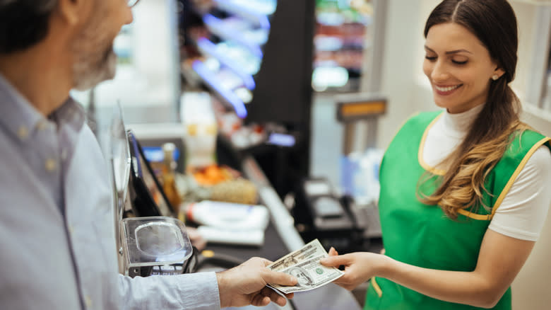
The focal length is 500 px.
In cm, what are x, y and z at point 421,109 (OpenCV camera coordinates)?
(72, -23, 248)

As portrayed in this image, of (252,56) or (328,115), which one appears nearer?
(252,56)

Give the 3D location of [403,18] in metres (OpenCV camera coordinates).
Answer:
(0.83, -0.89, 3.24)

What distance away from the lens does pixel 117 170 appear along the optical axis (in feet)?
6.15

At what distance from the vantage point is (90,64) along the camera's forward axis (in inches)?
39.1

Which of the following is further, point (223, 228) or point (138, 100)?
point (138, 100)

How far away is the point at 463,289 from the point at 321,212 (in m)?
1.36

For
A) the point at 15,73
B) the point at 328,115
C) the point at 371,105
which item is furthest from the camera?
the point at 328,115

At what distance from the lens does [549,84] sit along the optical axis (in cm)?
169

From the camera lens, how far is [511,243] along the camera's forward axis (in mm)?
1264

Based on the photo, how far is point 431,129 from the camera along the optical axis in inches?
62.7

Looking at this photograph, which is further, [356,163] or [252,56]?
[252,56]

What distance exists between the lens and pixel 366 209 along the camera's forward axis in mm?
2793

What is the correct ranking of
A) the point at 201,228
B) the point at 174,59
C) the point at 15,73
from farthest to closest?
the point at 174,59 → the point at 201,228 → the point at 15,73

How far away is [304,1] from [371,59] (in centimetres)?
76

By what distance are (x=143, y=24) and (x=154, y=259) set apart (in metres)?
3.85

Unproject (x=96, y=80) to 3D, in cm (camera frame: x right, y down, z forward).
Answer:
(-37, -15, 103)

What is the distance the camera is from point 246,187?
2904 millimetres

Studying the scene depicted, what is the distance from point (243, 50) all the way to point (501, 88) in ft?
12.2

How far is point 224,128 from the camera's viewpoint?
4.83 metres

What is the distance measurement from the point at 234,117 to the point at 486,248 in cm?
395

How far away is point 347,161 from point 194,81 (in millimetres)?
3700

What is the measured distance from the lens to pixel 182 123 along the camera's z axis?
3.74 metres
